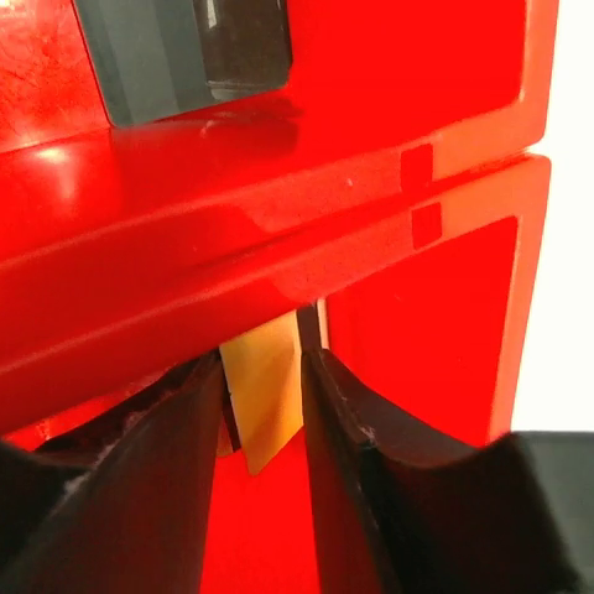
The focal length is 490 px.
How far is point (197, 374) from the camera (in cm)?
11.2
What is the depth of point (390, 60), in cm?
10.8
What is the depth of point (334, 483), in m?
0.086
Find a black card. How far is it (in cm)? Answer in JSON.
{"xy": [186, 56], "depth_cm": 12.5}
